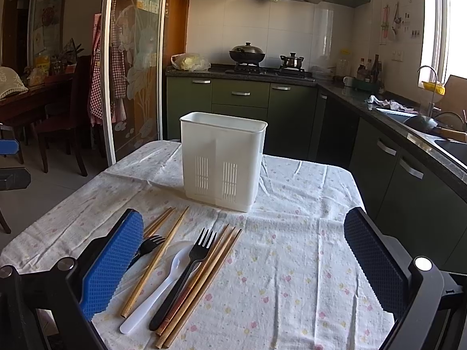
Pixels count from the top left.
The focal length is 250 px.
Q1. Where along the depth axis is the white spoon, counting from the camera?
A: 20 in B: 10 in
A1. B

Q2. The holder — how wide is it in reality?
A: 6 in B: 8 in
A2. A

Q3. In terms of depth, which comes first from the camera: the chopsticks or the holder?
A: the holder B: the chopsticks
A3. B

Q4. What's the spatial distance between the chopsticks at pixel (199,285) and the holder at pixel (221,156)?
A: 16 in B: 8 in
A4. B

